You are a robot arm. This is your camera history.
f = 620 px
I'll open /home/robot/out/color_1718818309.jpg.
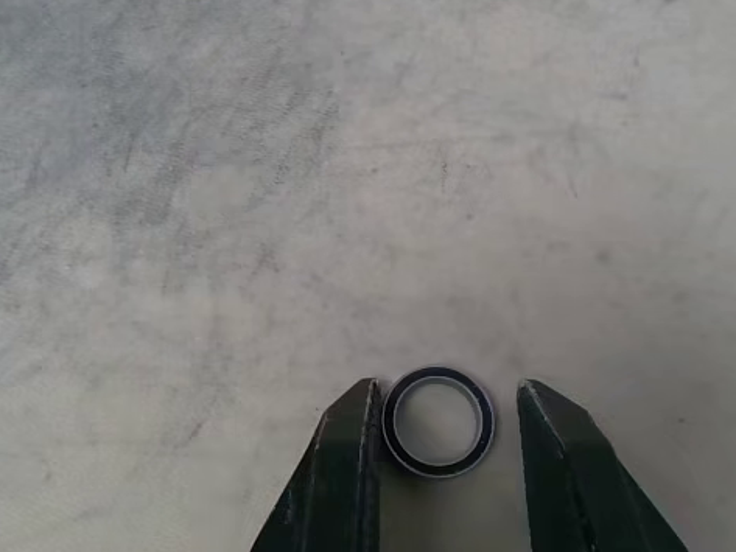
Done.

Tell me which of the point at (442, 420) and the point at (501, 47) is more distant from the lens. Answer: the point at (501, 47)
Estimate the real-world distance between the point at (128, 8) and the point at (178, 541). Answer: around 115mm
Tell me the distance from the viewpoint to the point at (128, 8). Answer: around 142mm
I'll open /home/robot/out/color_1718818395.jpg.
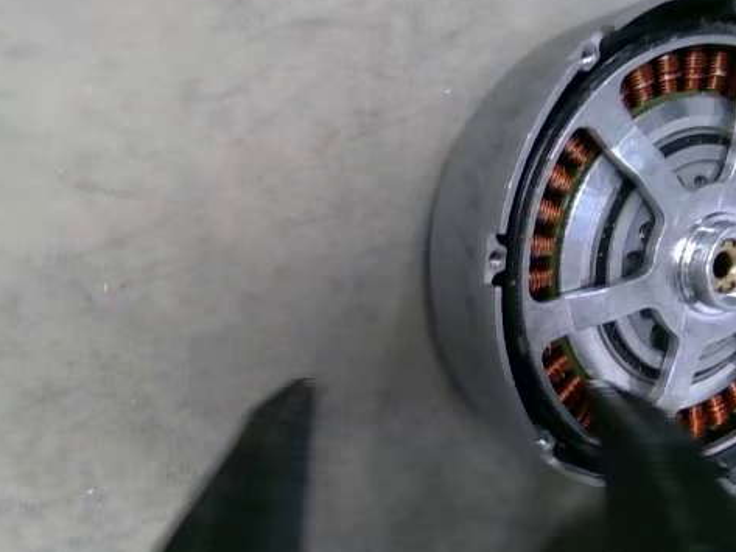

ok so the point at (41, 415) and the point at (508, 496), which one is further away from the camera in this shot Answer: the point at (508, 496)
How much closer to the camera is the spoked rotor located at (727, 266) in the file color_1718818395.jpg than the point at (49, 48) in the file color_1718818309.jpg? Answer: 26mm
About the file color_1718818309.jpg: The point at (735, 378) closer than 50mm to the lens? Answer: no
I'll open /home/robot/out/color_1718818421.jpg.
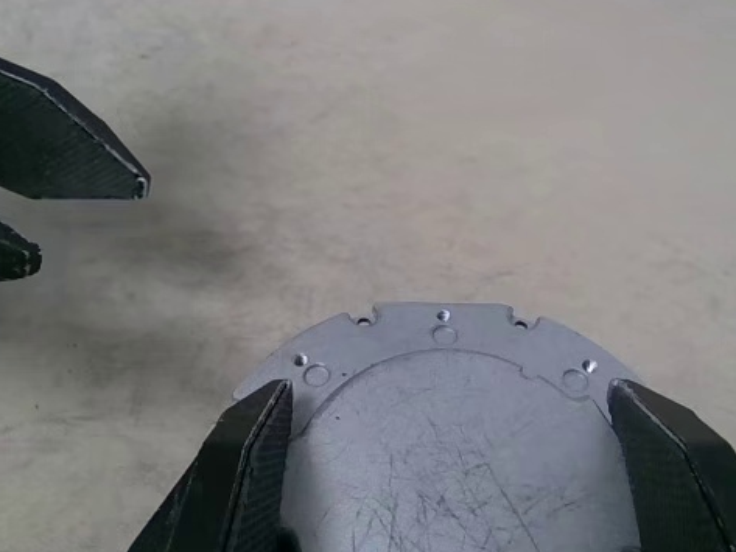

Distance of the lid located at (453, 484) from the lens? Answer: around 92mm
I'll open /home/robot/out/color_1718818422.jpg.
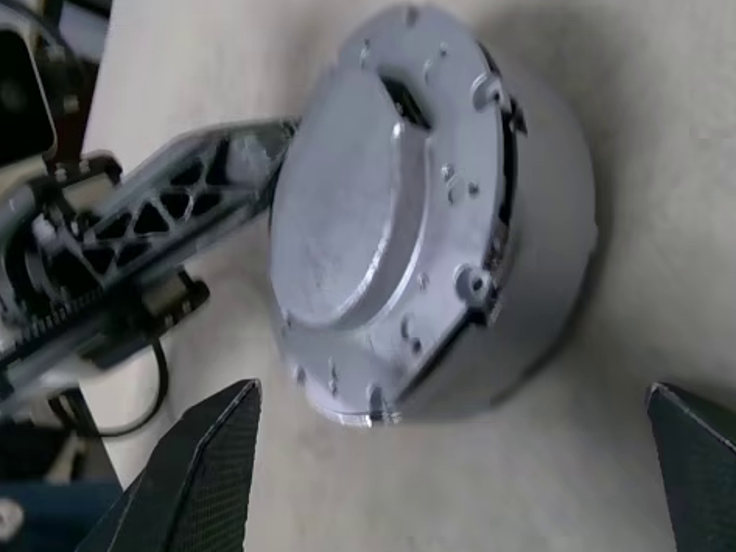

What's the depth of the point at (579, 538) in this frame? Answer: around 106mm
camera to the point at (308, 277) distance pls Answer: around 127mm
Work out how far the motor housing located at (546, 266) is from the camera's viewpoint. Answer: around 103mm
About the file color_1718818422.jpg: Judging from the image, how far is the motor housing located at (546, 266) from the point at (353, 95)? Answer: around 52mm
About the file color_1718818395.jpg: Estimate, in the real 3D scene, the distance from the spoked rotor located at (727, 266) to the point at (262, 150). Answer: around 87mm
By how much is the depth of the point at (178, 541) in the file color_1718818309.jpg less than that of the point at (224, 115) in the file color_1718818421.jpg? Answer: 119mm
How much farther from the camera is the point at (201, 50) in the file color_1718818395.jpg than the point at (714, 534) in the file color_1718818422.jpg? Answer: 24mm
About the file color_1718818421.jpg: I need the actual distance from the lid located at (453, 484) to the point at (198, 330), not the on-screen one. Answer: around 81mm
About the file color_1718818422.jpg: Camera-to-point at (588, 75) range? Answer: around 122mm
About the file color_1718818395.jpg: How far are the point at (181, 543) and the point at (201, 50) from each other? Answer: around 74mm
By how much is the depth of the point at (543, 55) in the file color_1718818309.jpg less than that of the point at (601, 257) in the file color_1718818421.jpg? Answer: 29mm
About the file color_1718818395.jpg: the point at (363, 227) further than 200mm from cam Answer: no
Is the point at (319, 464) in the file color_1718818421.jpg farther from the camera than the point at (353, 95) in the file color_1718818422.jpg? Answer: no
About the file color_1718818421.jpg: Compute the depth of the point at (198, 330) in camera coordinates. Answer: around 150mm
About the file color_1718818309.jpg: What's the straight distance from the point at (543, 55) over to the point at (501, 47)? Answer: around 10mm
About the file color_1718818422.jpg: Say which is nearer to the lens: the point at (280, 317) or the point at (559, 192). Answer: the point at (559, 192)
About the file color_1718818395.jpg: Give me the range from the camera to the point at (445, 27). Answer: around 113mm
